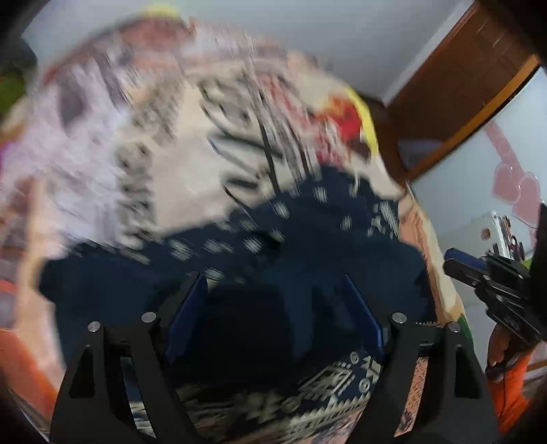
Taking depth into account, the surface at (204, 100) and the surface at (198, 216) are 143 millimetres apart.
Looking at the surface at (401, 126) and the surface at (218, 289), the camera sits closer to the surface at (218, 289).
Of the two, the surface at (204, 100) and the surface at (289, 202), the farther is the surface at (204, 100).
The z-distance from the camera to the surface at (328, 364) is 132 millimetres.
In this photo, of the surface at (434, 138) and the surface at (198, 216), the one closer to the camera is the surface at (198, 216).
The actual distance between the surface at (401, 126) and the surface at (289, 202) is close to 2093 millimetres.
